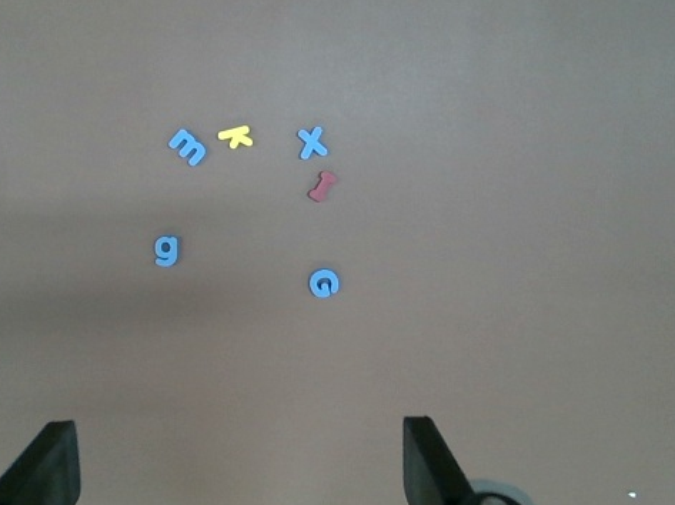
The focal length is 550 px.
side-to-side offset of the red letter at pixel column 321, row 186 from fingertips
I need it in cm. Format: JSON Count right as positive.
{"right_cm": 6.2}

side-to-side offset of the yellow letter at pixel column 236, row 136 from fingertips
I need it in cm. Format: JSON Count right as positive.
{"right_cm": -3.0}

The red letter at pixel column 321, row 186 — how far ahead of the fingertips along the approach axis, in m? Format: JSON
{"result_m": 0.439}

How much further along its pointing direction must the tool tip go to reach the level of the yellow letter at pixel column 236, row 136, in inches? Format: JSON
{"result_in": 17.2}

